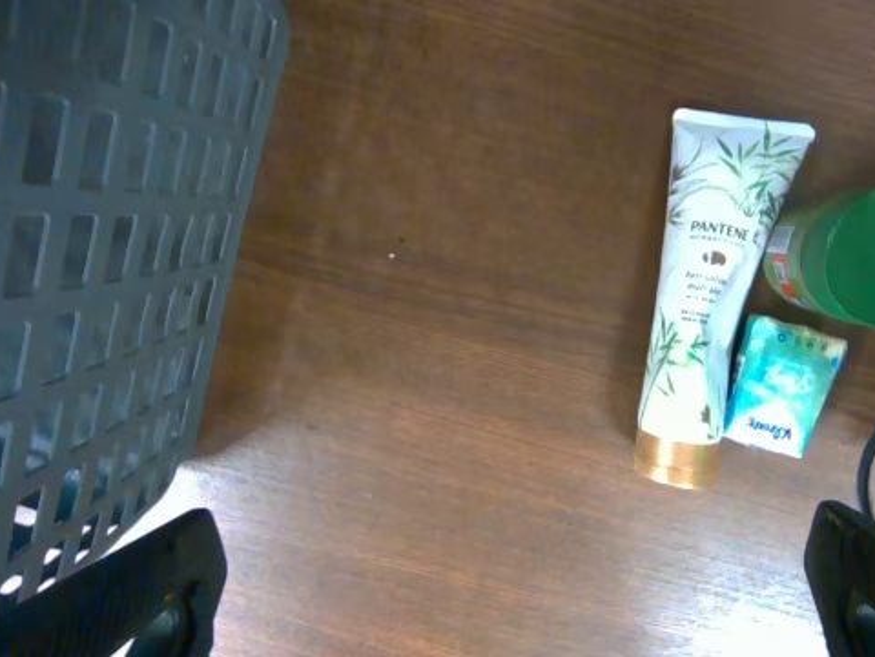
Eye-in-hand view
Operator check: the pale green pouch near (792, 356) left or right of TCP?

Looks like right.

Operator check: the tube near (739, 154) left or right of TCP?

Looks like right.

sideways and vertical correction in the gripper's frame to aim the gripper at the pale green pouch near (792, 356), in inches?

Move the gripper 6.1 in to the right and 3.5 in down.

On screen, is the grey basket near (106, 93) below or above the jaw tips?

In the picture, the grey basket near (106, 93) is above the jaw tips.

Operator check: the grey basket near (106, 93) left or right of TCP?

Looks like left.

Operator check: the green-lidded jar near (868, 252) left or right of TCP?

Looks like right.

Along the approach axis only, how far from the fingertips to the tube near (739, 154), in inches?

Estimated 10.4 in.

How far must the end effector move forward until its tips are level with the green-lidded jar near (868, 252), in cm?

Around 19.1 cm to go.

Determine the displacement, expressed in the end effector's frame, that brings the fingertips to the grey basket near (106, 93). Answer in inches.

Measured from the fingertips in the gripper's frame, the grey basket near (106, 93) lies 5.4 in to the left, 2.2 in up and 5.5 in forward.

